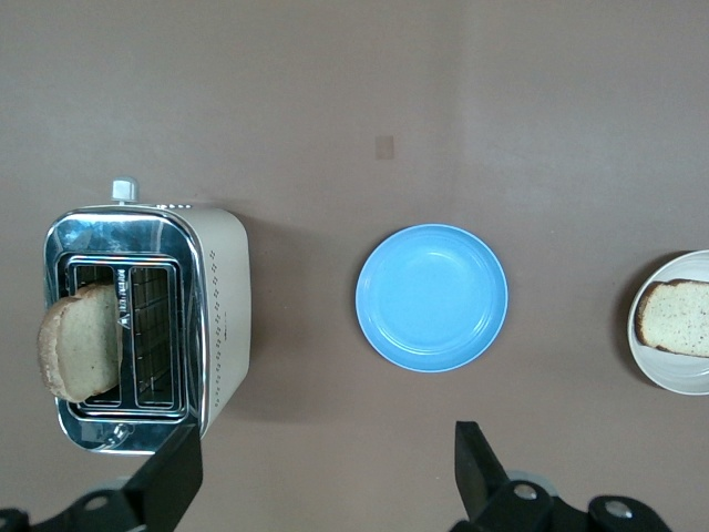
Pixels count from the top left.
### Tell me the distance from the viewpoint to the rounded slice at 76,355.
roughly 38 centimetres

### Which is closer to where the photo was taken from, the spot at 496,367 or the glossy toaster at 215,310?
the glossy toaster at 215,310

### Check which of the spot at 155,313 and the spot at 120,142 is farther from the camera.
the spot at 120,142

### In three-dimensional space, how far apart are the glossy toaster at 215,310 and the rounded slice at 76,355?
roughly 13 centimetres

### How far would I have to move to get from the spot at 6,380 to the spot at 155,313 in a straight line?
roughly 35 centimetres

